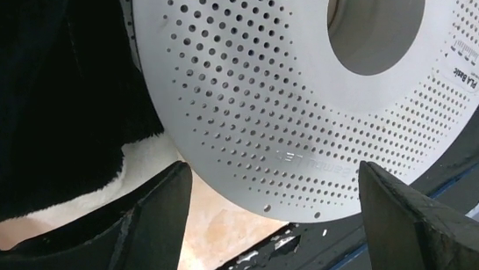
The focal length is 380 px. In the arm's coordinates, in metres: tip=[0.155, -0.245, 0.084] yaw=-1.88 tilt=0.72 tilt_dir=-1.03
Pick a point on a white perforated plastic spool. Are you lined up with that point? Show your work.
White perforated plastic spool: at (282, 107)
Going straight down, the gripper lands at: (265, 161)
Gap right in the picture ≈ 0.008 m
Gap up in the picture ≈ 0.021 m
Picture right, in the arm's axes = (cos(yaw), sin(yaw)) = (cos(-1.88), sin(-1.88)) = (-0.304, -0.953)
Picture up, in the arm's axes = (-sin(yaw), cos(yaw)) = (0.953, -0.304)
Move = gap right × picture right + gap up × picture up = 0.008 × (-0.304, -0.953) + 0.021 × (0.953, -0.304) = (0.018, -0.014) m
New position = tip + move = (0.155, -0.245) + (0.018, -0.014) = (0.173, -0.259) m
Length of the move = √(0.018² + (-0.014)²) = 0.023 m
Lined up (within 0.02 m)? 0.023 ≥ 0.02, so no
